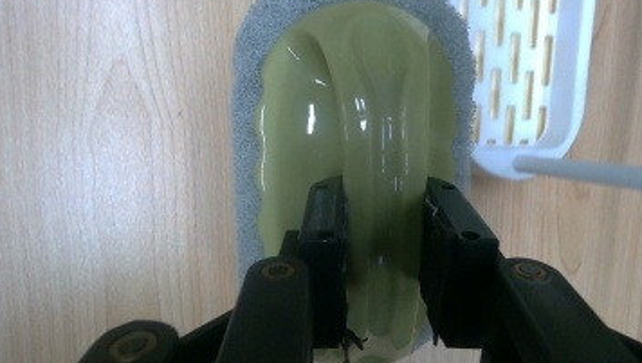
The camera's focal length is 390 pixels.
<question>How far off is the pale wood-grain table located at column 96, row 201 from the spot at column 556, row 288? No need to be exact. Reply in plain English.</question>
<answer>roughly 16 centimetres</answer>
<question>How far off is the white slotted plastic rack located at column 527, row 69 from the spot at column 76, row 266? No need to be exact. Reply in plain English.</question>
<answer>roughly 21 centimetres</answer>
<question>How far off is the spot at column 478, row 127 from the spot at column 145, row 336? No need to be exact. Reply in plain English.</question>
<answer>roughly 16 centimetres</answer>
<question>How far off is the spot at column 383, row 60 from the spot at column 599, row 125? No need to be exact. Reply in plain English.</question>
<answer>roughly 17 centimetres</answer>
